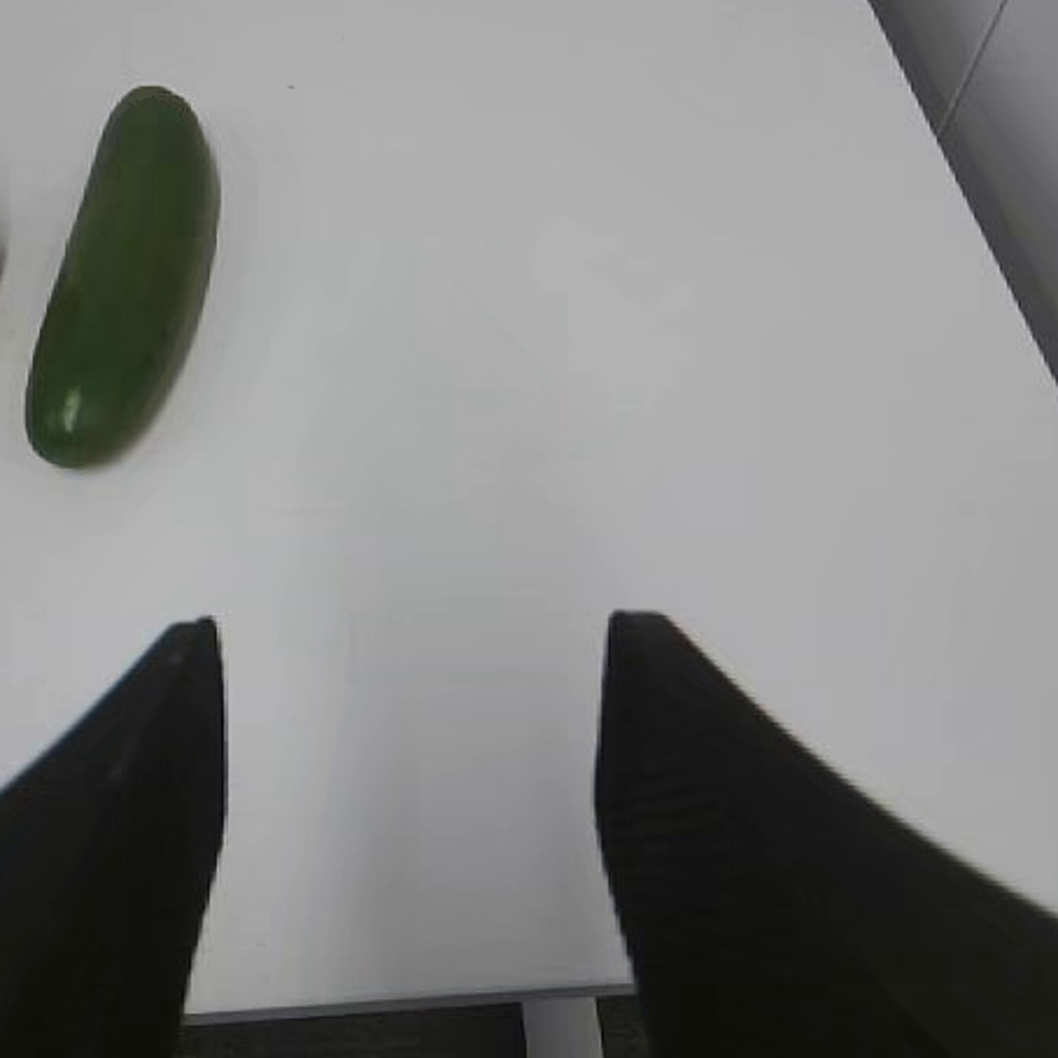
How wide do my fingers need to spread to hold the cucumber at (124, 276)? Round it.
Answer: To fit around the cucumber at (124, 276), the fingers should spread 5 centimeters.
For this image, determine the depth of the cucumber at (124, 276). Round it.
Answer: The z-distance from the camera to the cucumber at (124, 276) is 41 centimeters.
